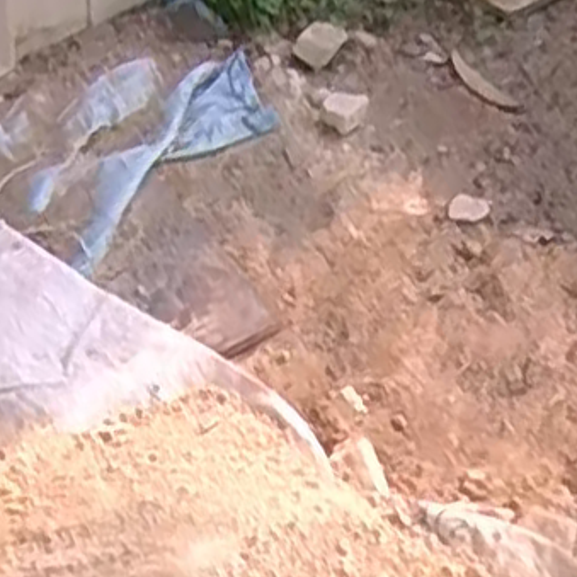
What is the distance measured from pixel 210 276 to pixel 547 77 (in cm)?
51.5

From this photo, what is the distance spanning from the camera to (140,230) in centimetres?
96.4

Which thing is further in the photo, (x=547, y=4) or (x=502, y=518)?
(x=547, y=4)

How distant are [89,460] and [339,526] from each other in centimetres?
18.8

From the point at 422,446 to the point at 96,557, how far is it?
0.289 meters

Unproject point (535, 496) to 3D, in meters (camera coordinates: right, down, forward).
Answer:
(0.182, 0.153, 0.815)

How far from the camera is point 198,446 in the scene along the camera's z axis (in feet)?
2.678

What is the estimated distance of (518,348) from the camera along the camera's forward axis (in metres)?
0.934

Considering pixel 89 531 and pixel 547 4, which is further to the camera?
pixel 547 4

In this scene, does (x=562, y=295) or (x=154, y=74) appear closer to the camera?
(x=562, y=295)

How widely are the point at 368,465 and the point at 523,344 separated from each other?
0.209 m

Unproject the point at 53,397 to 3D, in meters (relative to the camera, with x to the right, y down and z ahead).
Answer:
(-0.182, 0.085, 0.830)

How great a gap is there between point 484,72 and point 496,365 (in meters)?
0.442

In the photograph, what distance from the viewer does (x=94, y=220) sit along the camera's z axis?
96.4 cm

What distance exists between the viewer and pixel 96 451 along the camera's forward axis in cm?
80.0

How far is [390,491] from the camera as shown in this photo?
795 millimetres

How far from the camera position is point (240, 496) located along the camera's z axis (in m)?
0.755

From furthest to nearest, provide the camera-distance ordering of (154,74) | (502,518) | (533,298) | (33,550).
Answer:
1. (154,74)
2. (533,298)
3. (502,518)
4. (33,550)

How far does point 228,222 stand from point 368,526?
35.1cm

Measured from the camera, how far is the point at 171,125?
3.575 feet

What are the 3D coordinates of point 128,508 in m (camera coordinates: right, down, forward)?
(-0.109, 0.150, 0.735)

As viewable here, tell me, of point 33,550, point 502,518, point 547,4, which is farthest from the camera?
point 547,4

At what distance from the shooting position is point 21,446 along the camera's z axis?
79.1cm
